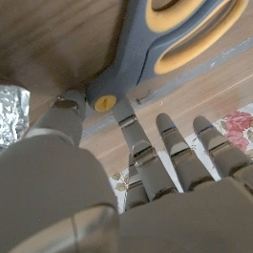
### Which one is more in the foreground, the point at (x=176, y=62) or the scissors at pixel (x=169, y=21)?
the scissors at pixel (x=169, y=21)

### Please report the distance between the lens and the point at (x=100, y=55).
13.4 cm

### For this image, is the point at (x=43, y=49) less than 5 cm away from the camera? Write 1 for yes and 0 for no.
0

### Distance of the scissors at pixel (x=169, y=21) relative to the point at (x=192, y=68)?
9.1 cm

